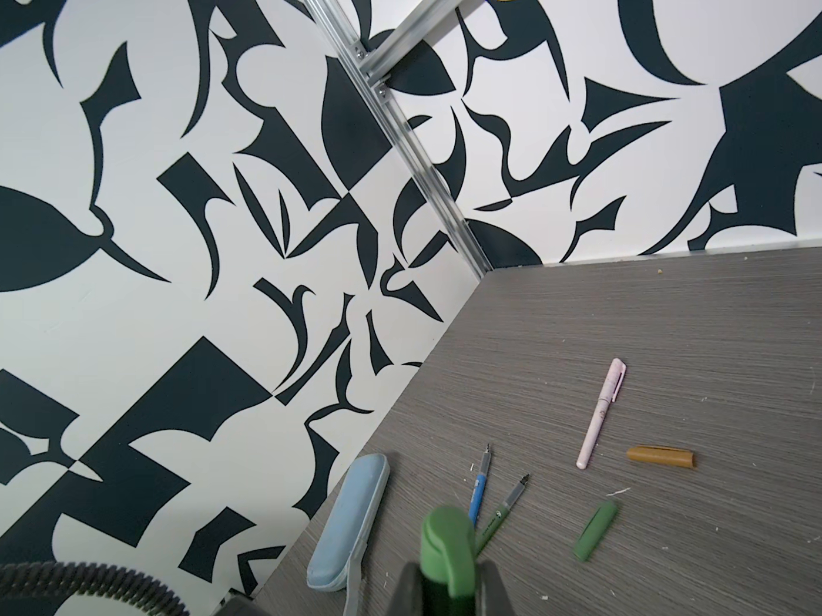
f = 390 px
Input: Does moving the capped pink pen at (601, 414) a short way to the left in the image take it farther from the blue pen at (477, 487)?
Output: No.
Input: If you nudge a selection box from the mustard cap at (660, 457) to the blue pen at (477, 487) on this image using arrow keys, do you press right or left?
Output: Left.
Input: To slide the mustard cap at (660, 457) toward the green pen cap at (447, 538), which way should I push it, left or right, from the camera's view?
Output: Left.
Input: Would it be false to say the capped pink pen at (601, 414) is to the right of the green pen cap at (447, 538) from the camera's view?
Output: No.
